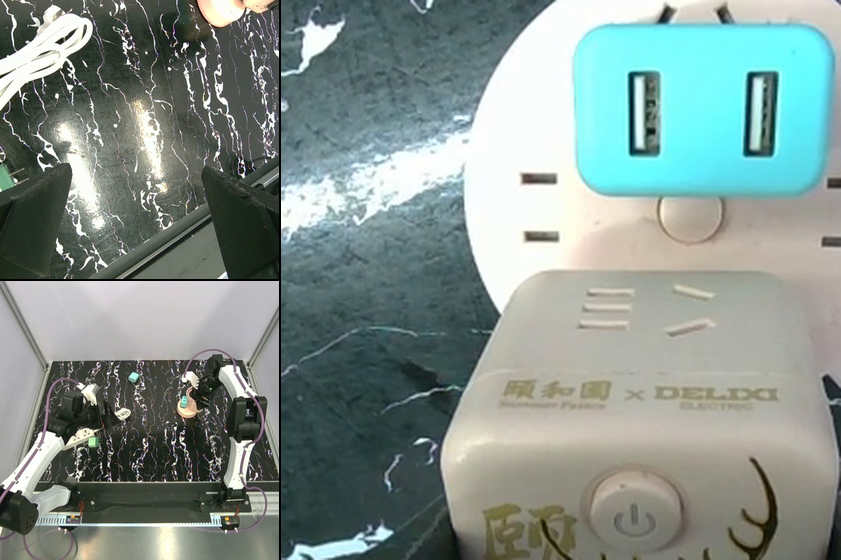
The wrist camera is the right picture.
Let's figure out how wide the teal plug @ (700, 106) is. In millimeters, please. Something like 25 millimeters.
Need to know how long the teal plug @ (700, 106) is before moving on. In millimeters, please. I'd say 40 millimeters.
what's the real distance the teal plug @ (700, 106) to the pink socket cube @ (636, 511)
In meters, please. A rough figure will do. 0.06 meters
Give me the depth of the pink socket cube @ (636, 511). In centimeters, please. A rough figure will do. 11 centimeters or so.
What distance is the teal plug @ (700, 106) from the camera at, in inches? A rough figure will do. Close to 5 inches.
